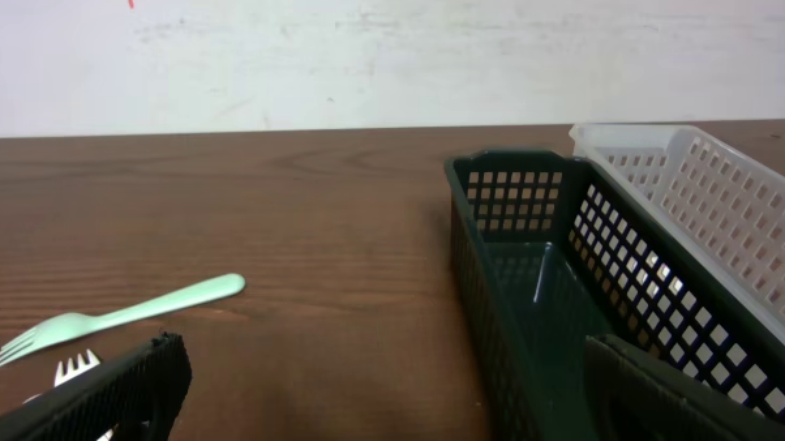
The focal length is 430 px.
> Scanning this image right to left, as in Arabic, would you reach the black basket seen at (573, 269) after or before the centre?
before
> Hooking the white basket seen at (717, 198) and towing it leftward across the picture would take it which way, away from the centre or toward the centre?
toward the centre
